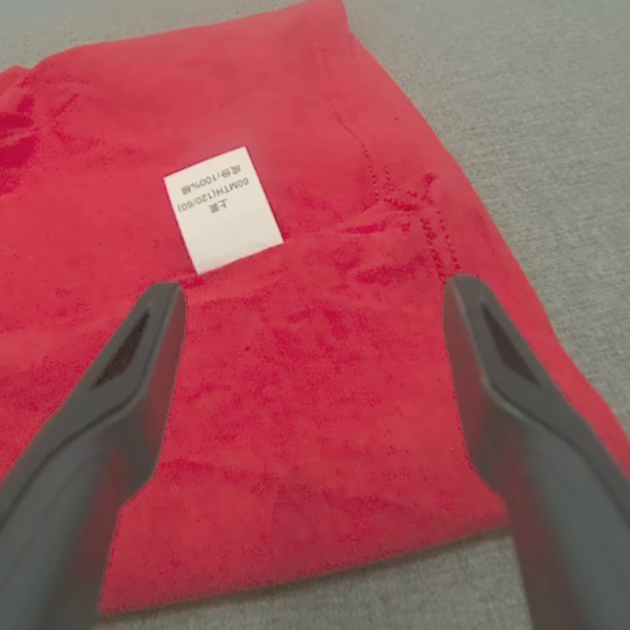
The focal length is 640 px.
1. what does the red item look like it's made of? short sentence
It looks like soft fabric.
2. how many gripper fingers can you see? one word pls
Two
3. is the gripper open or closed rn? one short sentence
The gripper is open.
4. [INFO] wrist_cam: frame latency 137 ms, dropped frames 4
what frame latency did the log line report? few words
137 ms
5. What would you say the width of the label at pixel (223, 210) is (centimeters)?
2.4
